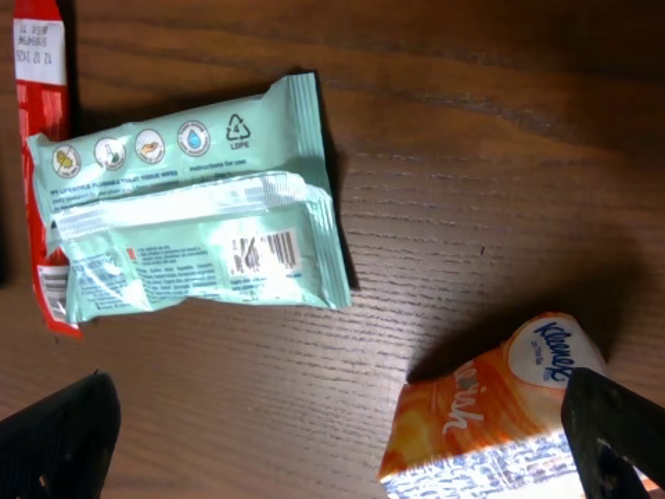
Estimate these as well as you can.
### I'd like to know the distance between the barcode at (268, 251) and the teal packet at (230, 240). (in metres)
About 0.015 m, straight-line.

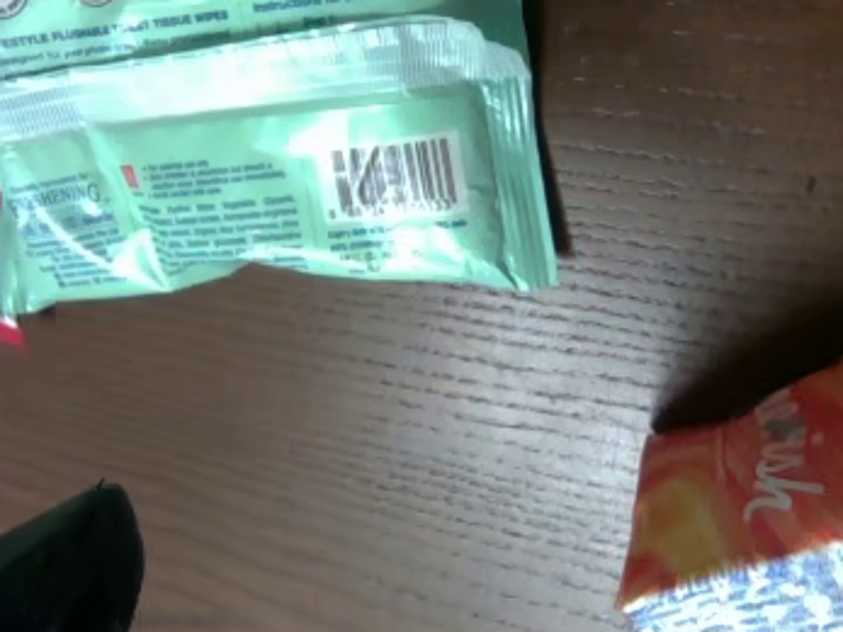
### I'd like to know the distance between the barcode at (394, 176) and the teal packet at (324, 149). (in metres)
About 0.015 m, straight-line.

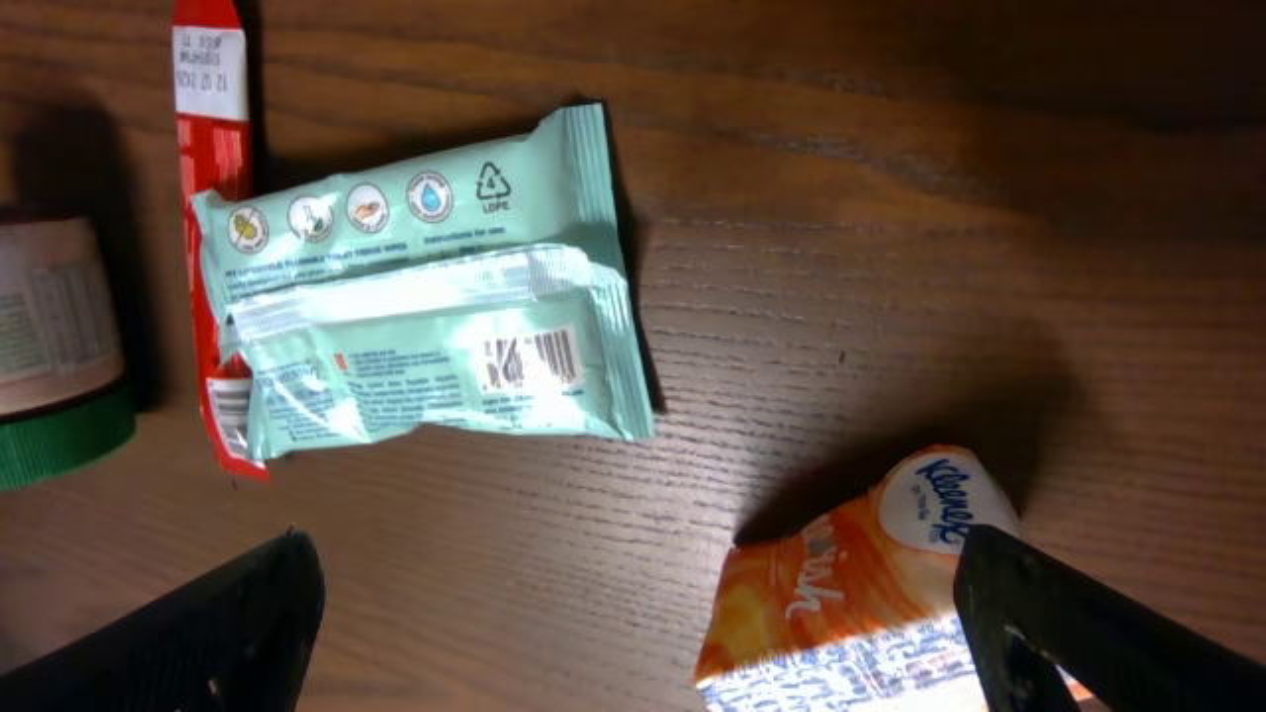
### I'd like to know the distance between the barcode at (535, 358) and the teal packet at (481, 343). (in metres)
About 0.015 m, straight-line.

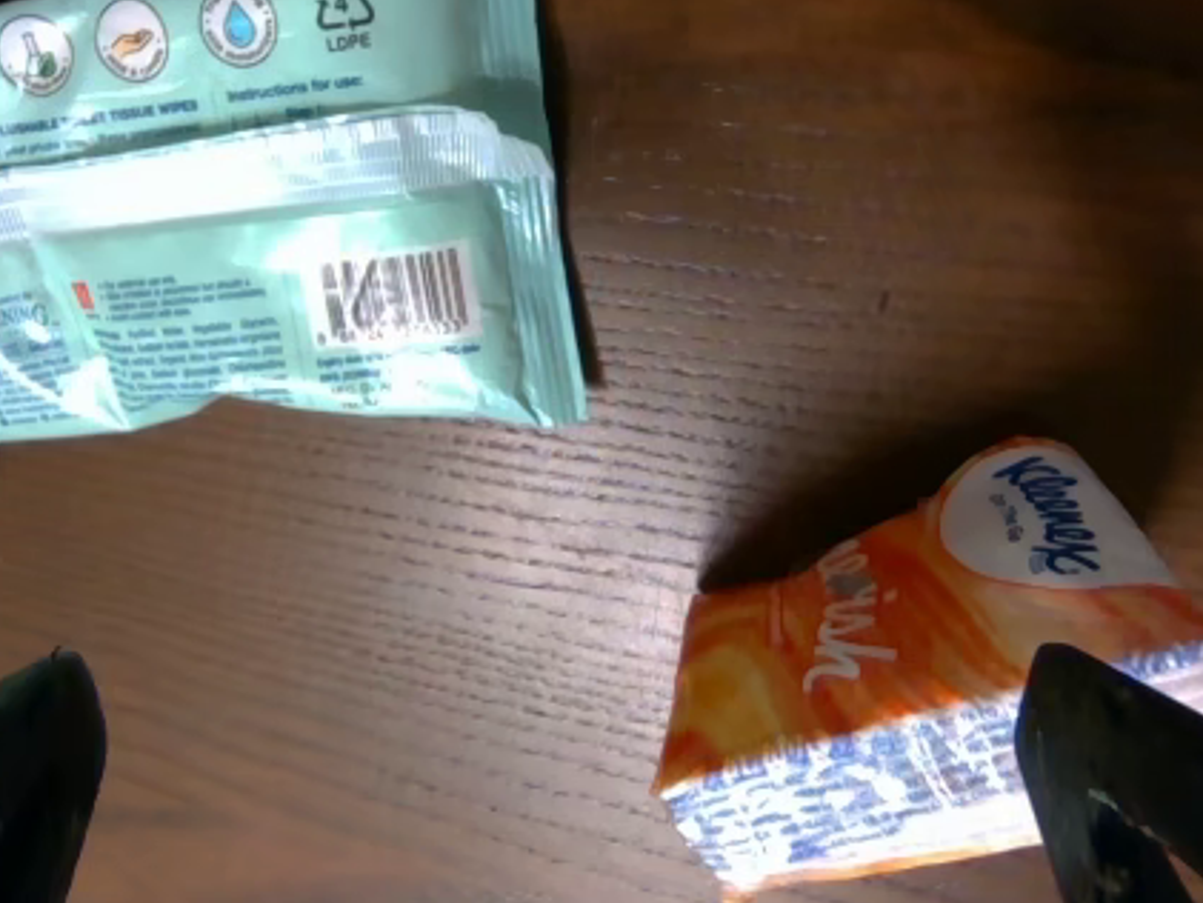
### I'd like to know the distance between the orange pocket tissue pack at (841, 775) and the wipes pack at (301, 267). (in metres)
About 0.110 m, straight-line.

